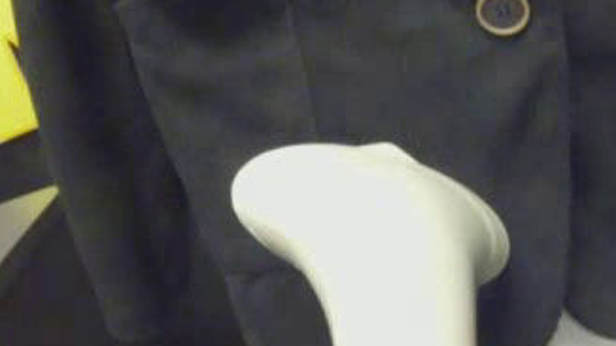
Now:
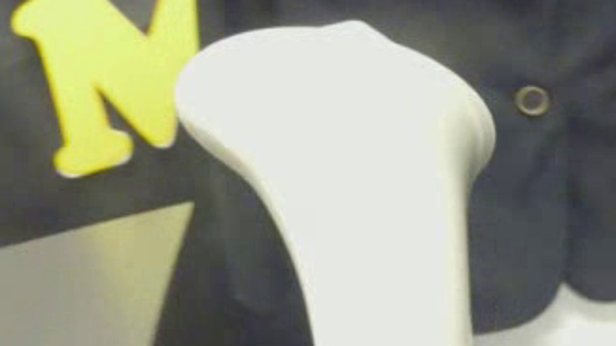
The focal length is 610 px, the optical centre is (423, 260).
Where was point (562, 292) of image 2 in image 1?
[562, 329]
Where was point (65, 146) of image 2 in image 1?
out of view
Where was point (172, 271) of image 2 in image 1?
out of view
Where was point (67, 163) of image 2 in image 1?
out of view
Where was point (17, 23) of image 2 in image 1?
out of view
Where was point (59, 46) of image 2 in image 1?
out of view
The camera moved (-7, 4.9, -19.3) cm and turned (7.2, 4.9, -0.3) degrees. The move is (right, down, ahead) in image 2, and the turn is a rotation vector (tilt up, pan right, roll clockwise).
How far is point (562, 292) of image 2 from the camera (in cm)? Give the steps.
Match in image 1: (562, 329)
Lens distortion: too large to triangulate
Depth ≈ 49.9 cm
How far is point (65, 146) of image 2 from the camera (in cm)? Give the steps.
Match in image 1: out of view, so can't triangulate
Depth ≈ 72.5 cm
